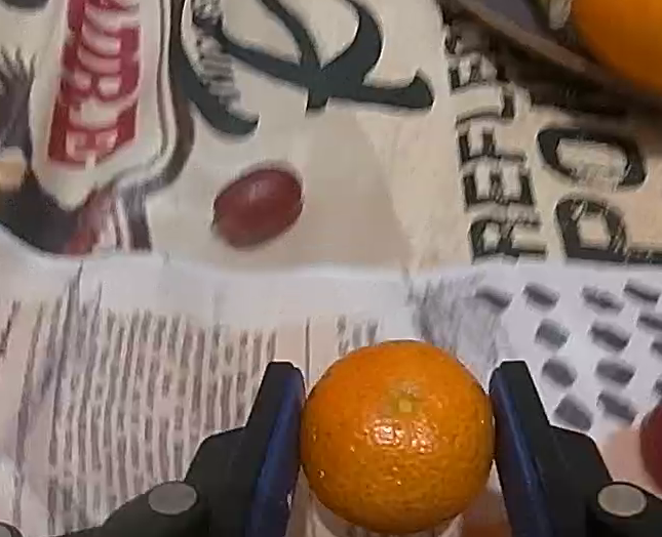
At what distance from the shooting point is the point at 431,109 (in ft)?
0.72

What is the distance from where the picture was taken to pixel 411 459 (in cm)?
10.1

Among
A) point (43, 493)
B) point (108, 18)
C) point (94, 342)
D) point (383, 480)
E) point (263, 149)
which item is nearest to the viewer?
point (383, 480)

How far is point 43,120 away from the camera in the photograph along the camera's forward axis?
19.7cm

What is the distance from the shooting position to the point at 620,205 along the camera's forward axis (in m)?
0.19

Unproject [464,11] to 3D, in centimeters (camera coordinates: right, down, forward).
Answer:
(5.4, -10.7, 24.4)

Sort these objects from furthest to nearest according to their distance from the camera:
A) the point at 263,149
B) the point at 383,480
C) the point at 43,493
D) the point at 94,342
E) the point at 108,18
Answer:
the point at 108,18
the point at 263,149
the point at 94,342
the point at 43,493
the point at 383,480

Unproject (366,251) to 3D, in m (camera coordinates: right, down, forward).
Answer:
(0.011, -0.005, 0.189)

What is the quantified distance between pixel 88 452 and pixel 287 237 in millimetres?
87

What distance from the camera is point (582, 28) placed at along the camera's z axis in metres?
0.18

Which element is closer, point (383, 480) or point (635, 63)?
point (383, 480)

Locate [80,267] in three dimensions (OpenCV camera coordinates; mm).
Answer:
(-75, 1, 179)

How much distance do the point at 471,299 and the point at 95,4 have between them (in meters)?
0.19

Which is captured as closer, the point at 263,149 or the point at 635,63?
the point at 635,63

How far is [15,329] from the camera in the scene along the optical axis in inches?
6.32

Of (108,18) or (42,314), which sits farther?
(108,18)

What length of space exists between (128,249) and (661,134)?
0.630 feet

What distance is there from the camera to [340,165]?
0.20 metres

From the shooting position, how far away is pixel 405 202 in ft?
0.64

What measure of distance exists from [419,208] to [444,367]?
90 mm

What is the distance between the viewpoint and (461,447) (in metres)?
0.10

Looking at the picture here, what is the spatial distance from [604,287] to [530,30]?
0.350 ft

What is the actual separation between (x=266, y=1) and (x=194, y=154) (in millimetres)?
86
